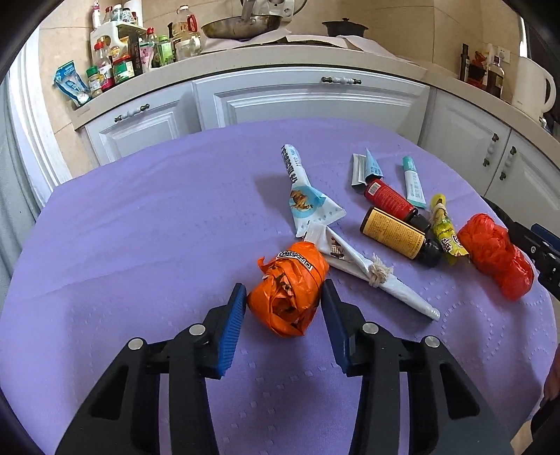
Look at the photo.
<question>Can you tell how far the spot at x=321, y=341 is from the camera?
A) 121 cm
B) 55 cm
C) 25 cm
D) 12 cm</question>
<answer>D</answer>
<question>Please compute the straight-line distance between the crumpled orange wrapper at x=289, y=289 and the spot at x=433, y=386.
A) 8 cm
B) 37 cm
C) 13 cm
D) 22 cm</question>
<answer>A</answer>
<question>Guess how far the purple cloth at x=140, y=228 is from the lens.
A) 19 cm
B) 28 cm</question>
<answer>A</answer>
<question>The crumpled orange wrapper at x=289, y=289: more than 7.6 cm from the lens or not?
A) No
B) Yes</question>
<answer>B</answer>
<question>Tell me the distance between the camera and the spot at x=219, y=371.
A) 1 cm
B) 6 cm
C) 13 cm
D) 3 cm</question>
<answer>B</answer>
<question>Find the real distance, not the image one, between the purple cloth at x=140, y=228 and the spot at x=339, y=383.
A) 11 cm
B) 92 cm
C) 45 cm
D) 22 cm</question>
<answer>D</answer>
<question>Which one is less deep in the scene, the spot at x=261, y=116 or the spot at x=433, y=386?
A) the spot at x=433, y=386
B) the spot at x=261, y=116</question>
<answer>A</answer>
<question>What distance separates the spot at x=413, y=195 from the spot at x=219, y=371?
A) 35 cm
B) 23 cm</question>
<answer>B</answer>
